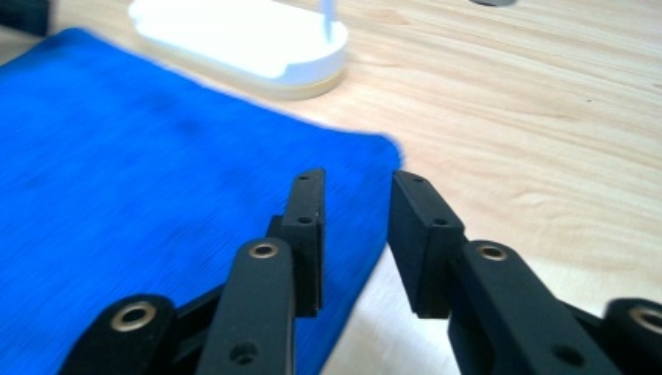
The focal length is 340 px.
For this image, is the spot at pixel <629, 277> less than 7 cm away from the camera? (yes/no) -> no
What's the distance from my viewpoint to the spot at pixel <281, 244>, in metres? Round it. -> The spot at pixel <281, 244> sits about 0.07 m away.
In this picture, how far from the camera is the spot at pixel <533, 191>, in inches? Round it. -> Somewhere near 7 in.
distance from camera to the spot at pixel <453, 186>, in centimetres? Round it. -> The spot at pixel <453, 186> sits about 17 cm away.
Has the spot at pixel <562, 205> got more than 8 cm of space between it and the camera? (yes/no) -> yes
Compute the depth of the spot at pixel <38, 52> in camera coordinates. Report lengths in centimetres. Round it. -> I'd estimate 25 cm.
